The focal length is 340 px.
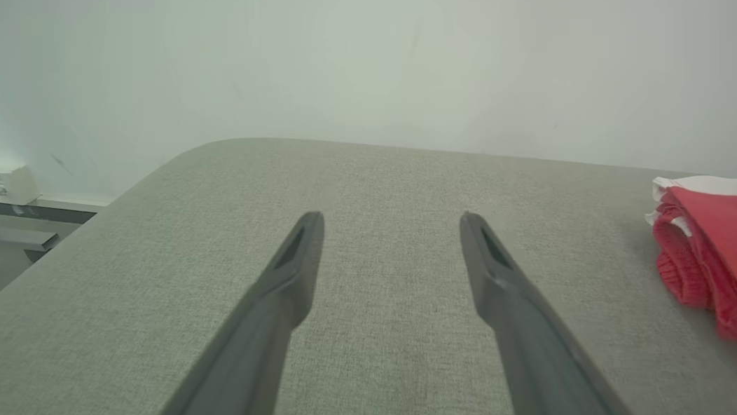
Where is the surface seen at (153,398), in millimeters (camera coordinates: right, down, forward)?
(-118, 104, 182)

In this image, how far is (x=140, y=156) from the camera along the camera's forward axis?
73.2cm

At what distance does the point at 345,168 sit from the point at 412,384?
0.840 ft

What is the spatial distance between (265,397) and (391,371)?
145mm

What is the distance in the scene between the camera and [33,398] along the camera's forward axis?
182 millimetres

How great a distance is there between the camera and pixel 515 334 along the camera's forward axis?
0.232ft

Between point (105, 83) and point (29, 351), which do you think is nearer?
point (29, 351)

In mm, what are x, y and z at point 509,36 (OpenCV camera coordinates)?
(226, -273, 534)

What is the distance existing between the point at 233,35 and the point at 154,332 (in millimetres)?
535

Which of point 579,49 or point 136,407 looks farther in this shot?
point 579,49

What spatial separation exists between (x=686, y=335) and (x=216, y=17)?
71.8cm

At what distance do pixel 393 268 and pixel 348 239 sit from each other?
1.91 inches

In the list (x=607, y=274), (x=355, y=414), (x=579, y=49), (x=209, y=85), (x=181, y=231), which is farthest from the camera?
(x=209, y=85)

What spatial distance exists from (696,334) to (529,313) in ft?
0.770

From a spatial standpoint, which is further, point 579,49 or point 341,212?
point 579,49

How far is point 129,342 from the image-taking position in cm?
21.1

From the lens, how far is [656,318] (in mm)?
216

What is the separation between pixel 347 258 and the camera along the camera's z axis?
0.864ft

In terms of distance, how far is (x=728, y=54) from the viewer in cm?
50.0

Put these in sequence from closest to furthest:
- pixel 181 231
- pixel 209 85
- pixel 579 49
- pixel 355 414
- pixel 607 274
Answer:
pixel 355 414, pixel 607 274, pixel 181 231, pixel 579 49, pixel 209 85

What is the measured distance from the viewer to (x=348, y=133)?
0.647 m

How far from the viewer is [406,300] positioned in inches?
9.07

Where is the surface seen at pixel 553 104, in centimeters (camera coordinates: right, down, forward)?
(32.2, -17.8, 57.7)
